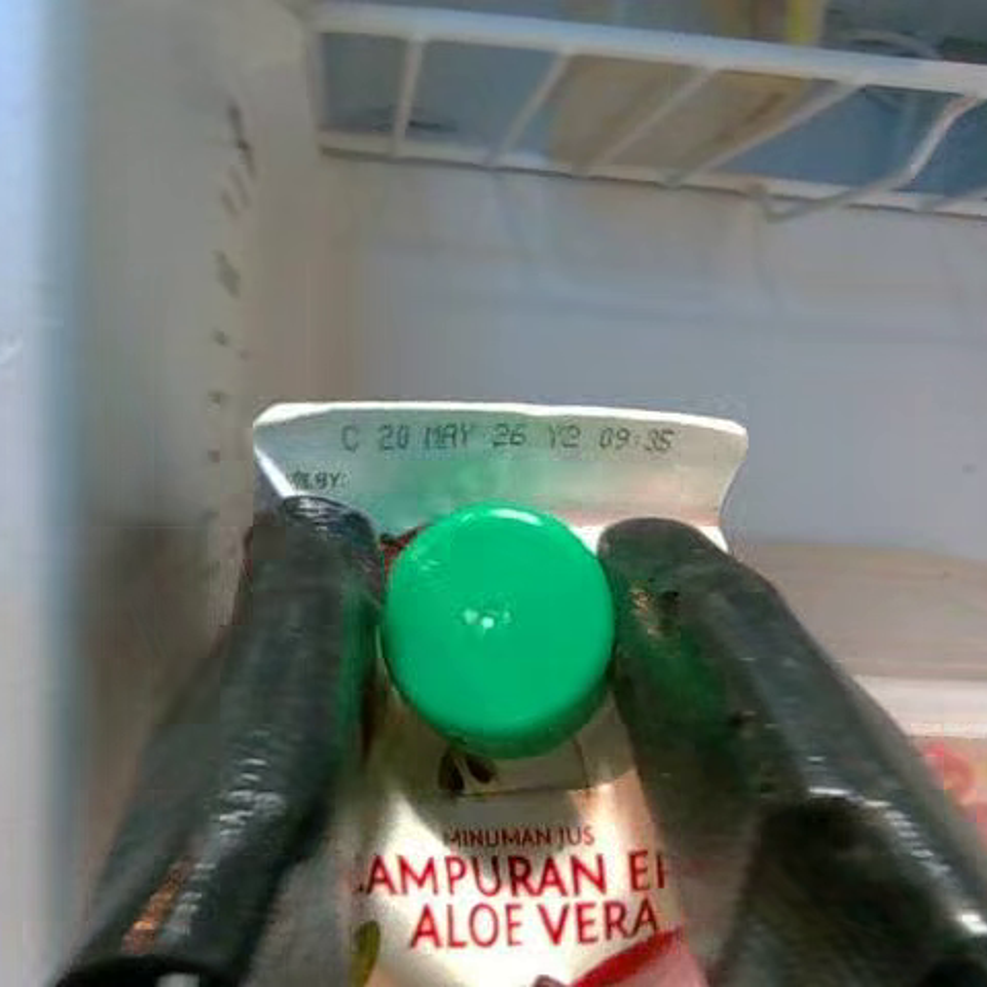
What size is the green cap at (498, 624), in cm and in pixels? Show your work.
Real size ≈ 2.7 cm
Opposite edges: (498, 504), (498, 755)
Apparent size = 755 − 504 = 251 px
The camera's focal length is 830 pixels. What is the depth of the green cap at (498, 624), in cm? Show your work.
Distance from the camera = focal length × real size / apparent size = 830 × 2.7 / 251 = 8.9 cm
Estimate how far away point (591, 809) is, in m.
0.094
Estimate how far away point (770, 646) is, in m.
0.068
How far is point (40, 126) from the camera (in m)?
0.074
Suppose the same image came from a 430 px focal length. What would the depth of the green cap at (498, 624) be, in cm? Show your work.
Distance from the camera = focal length × real size / apparent size = 430 × 2.7 / 251 = 4.6 cm
